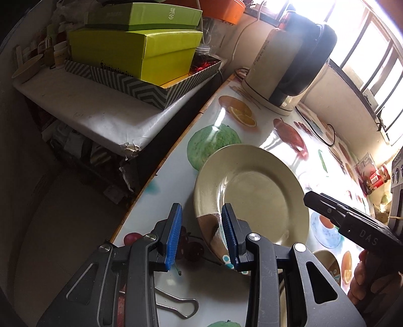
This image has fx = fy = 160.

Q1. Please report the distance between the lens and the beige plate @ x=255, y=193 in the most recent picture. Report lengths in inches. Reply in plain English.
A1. About 6.3in.

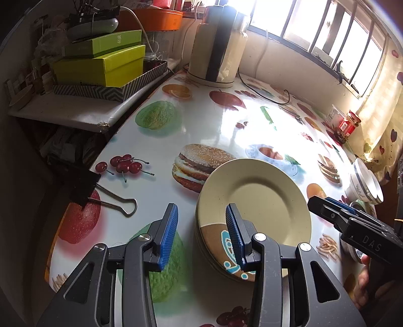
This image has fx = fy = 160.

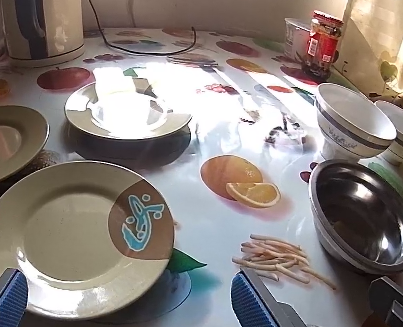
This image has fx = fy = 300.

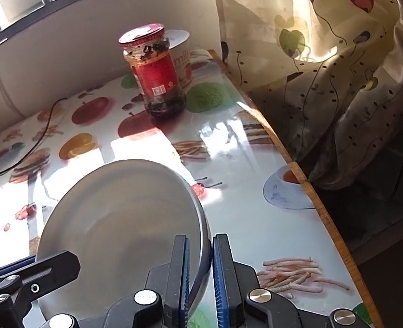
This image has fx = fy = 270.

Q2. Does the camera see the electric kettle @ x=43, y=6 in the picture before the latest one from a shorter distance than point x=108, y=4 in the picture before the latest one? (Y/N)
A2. Y.

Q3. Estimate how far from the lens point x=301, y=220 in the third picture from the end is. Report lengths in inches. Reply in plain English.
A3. 6.2in or so.

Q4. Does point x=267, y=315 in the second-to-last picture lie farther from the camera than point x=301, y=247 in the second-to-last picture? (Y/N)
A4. N.

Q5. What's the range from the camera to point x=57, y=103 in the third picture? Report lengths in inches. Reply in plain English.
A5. About 13.9in from the camera.

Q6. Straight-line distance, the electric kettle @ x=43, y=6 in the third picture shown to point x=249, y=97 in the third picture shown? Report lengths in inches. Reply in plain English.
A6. roughly 13.7in

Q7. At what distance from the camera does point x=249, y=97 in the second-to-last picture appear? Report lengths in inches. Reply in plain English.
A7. About 17.5in.

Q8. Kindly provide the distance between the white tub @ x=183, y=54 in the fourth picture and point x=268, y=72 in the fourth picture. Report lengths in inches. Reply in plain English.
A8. Looks like 6.3in.

